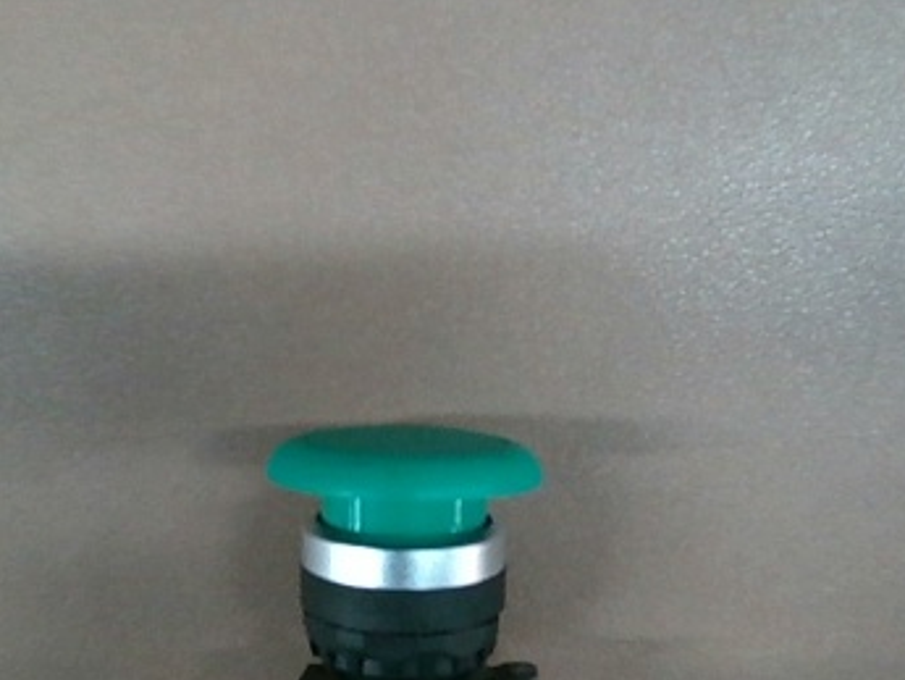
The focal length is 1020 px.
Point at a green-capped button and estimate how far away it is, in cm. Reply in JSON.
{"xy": [394, 484], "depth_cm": 12.7}
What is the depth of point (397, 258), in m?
0.16
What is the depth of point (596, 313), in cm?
15.9
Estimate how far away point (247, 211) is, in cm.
15.7
